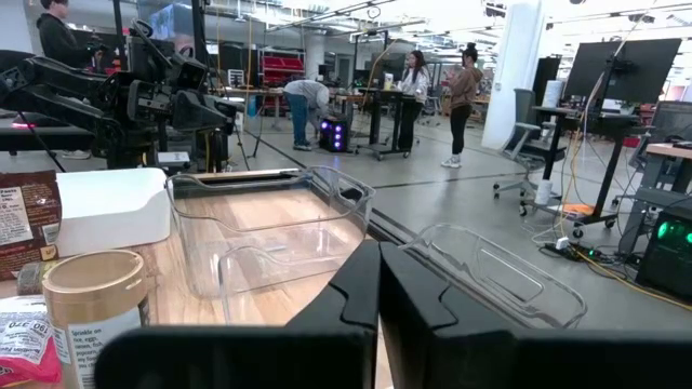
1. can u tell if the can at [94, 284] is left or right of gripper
left
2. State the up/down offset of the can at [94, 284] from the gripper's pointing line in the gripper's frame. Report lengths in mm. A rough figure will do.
85 down
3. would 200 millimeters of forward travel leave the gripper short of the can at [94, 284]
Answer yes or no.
No.
